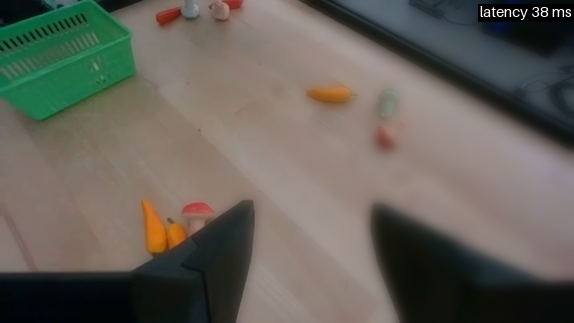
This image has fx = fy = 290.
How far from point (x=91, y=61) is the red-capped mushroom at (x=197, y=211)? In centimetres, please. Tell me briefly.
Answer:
Around 22.5 centimeters.
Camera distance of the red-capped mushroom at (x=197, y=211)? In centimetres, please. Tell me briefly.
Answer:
Estimated at 25.5 centimeters.
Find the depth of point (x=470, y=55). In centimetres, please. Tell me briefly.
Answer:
185.8 centimeters.
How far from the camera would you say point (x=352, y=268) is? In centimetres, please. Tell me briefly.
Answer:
It's about 25.6 centimeters away.
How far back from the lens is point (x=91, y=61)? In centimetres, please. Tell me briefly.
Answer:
The depth is 32.6 centimeters.
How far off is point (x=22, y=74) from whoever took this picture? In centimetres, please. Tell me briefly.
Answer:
Depth: 36.6 centimeters.
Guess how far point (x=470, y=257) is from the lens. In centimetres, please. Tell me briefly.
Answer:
Approximately 6.6 centimeters.
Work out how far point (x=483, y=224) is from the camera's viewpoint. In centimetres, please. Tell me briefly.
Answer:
Maybe 28.4 centimeters.
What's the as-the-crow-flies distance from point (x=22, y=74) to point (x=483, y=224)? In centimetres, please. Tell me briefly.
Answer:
Roughly 56.3 centimeters in a straight line.
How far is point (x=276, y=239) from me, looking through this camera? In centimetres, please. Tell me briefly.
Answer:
It's roughly 26.8 centimeters from the lens.
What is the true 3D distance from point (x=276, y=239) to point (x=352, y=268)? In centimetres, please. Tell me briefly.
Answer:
Approximately 7.2 centimeters.
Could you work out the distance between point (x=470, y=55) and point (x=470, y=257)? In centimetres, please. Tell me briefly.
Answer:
Around 223.6 centimeters, point to point.
